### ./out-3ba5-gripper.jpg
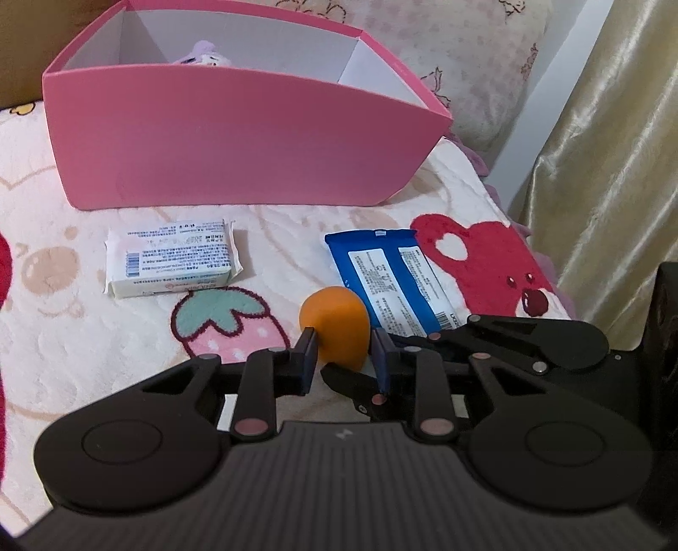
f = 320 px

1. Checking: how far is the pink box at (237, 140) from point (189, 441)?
17.3 centimetres
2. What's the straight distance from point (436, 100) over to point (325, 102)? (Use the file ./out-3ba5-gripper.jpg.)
11.3 centimetres
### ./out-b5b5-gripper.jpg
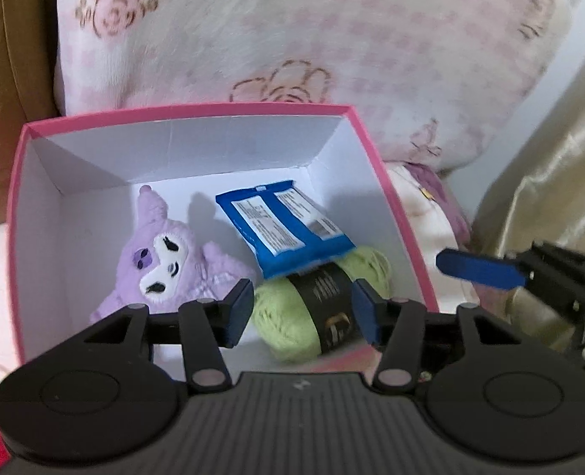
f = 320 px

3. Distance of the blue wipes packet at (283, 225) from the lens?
26.1 centimetres
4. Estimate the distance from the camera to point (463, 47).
24.8 centimetres
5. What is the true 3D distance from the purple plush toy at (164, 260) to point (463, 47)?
34.0 centimetres
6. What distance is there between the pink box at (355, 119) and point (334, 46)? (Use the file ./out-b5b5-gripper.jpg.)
7.1 centimetres
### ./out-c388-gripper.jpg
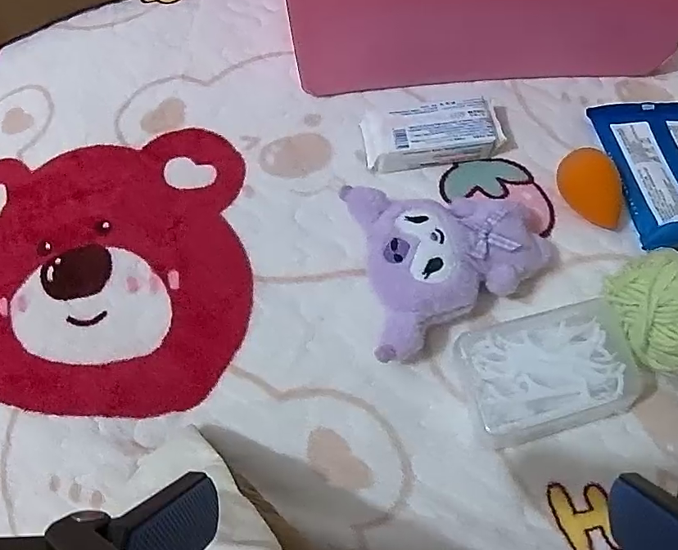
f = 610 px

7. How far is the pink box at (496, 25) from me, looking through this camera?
37.0 centimetres
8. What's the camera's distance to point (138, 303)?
36.2 centimetres
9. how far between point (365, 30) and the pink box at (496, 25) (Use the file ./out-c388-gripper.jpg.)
8.6 centimetres
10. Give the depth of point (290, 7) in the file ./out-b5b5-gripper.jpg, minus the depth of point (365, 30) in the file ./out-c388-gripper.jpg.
-18.8 centimetres
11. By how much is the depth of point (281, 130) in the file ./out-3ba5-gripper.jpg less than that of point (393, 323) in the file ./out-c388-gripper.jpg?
13.3 centimetres
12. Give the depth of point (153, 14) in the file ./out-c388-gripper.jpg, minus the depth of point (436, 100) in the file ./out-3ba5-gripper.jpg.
25.2 centimetres
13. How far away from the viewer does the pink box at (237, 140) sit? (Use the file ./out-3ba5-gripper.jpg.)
17.9 centimetres
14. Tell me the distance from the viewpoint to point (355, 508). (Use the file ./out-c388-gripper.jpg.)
29.0 centimetres
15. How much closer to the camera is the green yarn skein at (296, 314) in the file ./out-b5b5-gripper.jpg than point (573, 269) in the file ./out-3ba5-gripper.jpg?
36.8 centimetres
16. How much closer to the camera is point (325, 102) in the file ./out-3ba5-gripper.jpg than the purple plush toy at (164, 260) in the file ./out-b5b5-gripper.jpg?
2.8 centimetres
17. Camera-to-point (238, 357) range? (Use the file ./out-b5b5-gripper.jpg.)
26.3 centimetres
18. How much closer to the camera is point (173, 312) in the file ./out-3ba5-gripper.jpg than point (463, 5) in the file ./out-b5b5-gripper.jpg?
3.4 centimetres
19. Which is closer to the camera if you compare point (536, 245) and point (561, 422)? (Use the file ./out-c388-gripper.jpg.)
point (561, 422)
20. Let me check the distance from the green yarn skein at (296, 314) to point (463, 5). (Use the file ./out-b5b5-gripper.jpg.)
31.2 centimetres
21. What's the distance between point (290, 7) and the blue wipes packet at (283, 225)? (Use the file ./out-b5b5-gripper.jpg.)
17.2 centimetres
